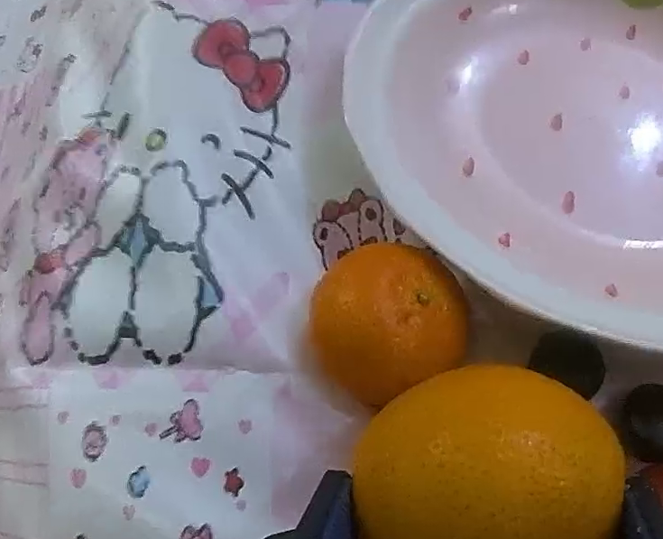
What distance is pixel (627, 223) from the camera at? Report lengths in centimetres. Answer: Roughly 17.0 cm.
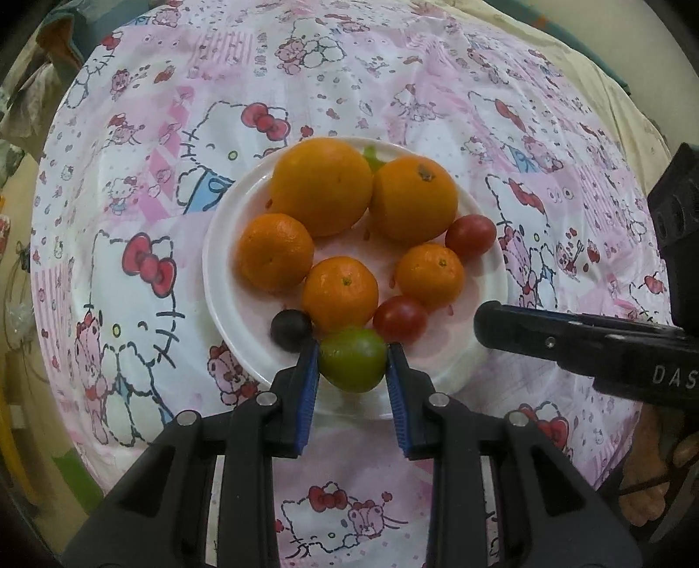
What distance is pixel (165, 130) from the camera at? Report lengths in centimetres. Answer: Roughly 16.6 cm.
